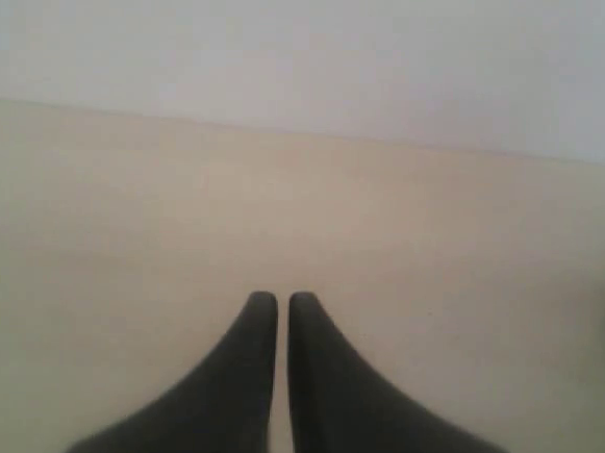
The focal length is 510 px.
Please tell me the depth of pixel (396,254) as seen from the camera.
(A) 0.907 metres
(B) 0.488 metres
(B)
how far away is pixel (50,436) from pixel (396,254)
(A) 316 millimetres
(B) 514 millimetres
(A)
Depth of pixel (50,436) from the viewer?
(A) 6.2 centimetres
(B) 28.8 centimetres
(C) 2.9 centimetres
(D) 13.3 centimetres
(B)
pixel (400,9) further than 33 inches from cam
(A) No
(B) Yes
(A)
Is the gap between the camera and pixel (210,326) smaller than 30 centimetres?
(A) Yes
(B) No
(B)
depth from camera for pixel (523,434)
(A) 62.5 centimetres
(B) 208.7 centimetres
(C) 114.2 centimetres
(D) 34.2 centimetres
(D)
